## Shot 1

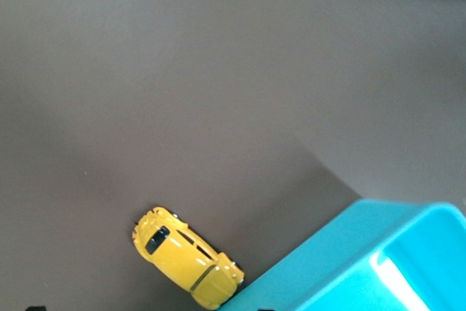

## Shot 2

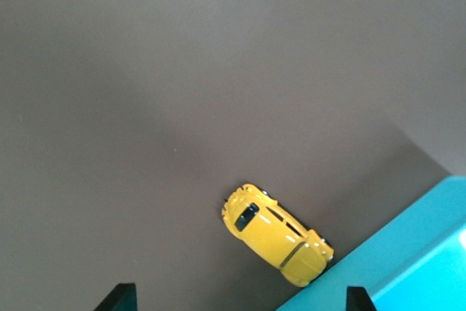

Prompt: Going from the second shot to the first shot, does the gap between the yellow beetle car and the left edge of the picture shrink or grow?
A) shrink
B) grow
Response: A) shrink

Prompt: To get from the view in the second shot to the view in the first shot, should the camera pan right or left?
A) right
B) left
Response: A) right

